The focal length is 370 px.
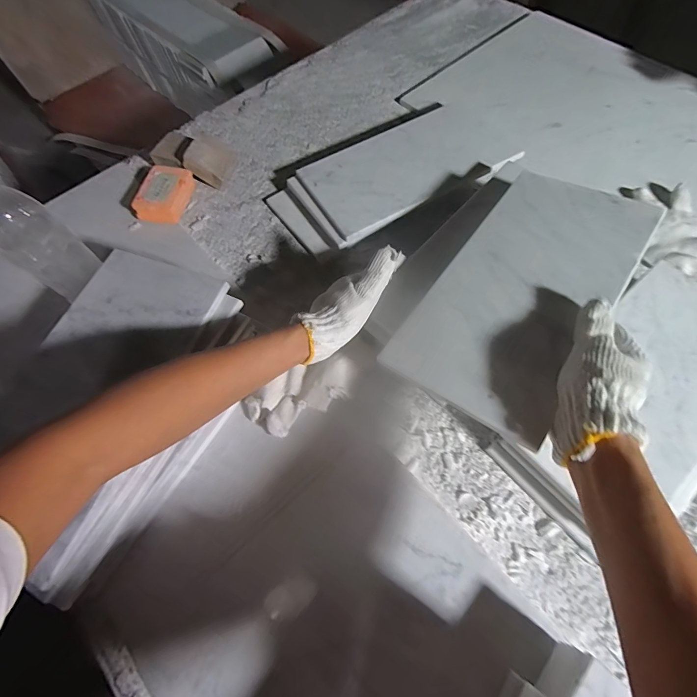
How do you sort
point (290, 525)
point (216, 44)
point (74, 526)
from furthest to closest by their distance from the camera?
point (216, 44) > point (290, 525) > point (74, 526)

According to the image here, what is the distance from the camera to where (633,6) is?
1320 mm

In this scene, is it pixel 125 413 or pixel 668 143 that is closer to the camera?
pixel 125 413

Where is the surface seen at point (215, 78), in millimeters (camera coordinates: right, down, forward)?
(-462, -936, 1274)

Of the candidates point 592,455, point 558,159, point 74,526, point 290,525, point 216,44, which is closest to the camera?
point 592,455

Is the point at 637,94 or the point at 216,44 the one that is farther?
the point at 216,44

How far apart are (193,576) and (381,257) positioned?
14.63 inches

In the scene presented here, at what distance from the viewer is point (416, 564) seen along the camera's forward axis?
355 mm

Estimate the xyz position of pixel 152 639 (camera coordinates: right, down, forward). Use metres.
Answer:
(-0.187, 0.278, 0.352)

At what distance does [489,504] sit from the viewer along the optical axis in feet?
1.25

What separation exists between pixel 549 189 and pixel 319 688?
21.65 inches

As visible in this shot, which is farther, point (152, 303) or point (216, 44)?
point (216, 44)

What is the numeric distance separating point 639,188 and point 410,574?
60.0 centimetres

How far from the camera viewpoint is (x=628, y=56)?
68.0 centimetres

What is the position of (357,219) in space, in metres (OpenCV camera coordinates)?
(0.012, -0.175, 0.499)

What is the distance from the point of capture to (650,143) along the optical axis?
586 mm

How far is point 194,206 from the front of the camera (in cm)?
58.5

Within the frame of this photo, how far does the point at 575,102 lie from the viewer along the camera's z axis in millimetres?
627

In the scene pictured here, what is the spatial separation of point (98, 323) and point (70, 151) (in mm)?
1711

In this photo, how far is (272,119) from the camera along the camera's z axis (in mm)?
665

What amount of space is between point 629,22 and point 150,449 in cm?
203.8

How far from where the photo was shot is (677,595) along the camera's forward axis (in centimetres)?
19.7

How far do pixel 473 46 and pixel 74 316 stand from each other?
2.786 feet
